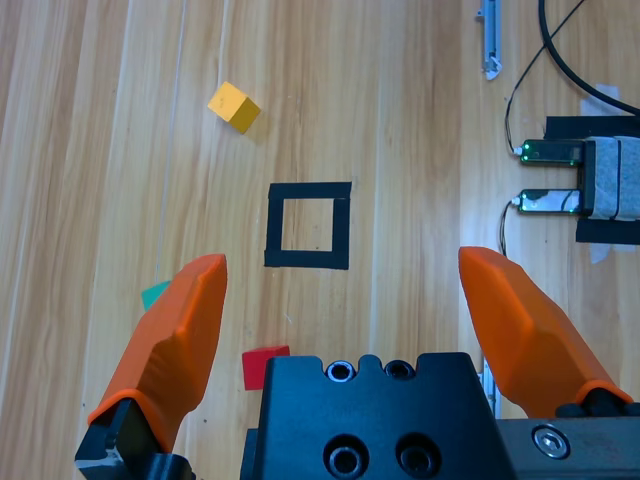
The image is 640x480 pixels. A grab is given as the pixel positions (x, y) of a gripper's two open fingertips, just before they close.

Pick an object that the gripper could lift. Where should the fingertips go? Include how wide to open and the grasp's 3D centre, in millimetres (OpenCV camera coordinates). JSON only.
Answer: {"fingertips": [[219, 132], [256, 89]], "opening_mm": 71, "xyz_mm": [-103, -168, 501]}

